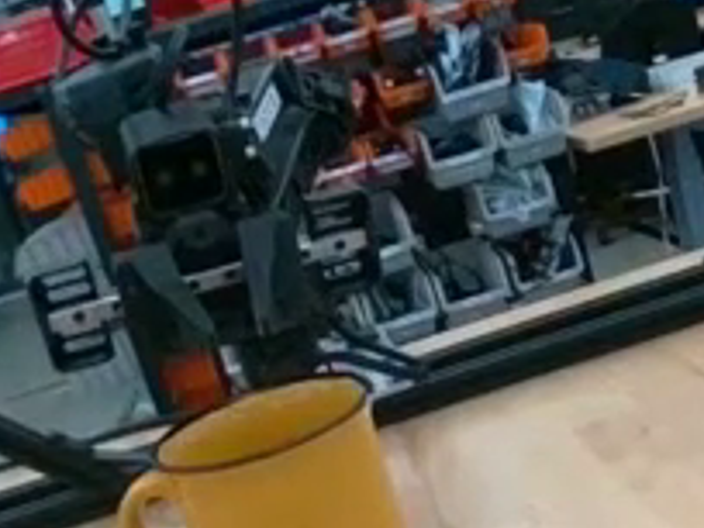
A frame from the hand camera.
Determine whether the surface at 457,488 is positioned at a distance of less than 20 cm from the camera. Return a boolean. false
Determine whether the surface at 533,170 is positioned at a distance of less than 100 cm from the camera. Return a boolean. false
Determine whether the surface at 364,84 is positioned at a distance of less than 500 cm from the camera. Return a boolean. true
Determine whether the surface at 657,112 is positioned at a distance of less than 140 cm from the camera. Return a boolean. false
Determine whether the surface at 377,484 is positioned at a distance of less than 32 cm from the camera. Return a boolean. false
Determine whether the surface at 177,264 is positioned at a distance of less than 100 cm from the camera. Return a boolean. true
